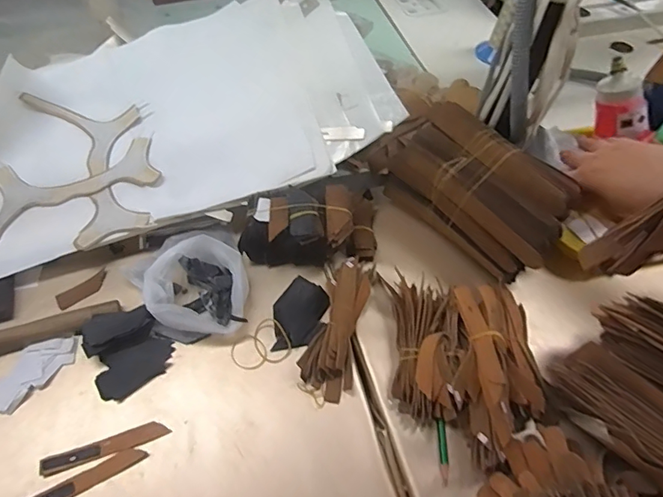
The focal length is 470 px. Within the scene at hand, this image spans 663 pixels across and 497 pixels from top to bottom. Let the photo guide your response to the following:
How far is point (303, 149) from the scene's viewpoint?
1.933 ft

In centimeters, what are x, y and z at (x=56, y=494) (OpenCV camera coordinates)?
(-26.0, 23.1, 42.3)

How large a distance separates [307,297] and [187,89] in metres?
0.344

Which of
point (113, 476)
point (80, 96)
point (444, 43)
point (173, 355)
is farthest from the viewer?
point (444, 43)

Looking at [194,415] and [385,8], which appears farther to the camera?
[385,8]

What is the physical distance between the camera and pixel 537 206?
1.682ft

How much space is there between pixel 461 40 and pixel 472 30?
0.137 feet

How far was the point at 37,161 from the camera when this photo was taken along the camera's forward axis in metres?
0.581

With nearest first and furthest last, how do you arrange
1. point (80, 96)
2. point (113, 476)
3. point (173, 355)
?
point (113, 476) < point (173, 355) < point (80, 96)

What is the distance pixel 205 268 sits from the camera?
0.565m

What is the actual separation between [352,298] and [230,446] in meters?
0.197

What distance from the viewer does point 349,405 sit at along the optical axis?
499 millimetres

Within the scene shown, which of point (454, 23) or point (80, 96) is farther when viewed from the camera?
point (454, 23)

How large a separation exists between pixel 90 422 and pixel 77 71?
500 millimetres

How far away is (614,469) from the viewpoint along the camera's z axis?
466mm

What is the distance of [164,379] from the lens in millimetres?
493

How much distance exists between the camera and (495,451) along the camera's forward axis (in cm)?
45.6

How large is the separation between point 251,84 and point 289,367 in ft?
1.237

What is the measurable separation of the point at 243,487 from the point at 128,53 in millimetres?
600

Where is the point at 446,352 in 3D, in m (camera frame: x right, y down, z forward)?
(0.111, 0.102, 0.496)

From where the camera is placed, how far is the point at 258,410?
48.7cm

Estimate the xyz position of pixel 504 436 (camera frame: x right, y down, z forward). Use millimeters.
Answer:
(151, 166, 455)

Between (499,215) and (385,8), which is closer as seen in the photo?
(499,215)
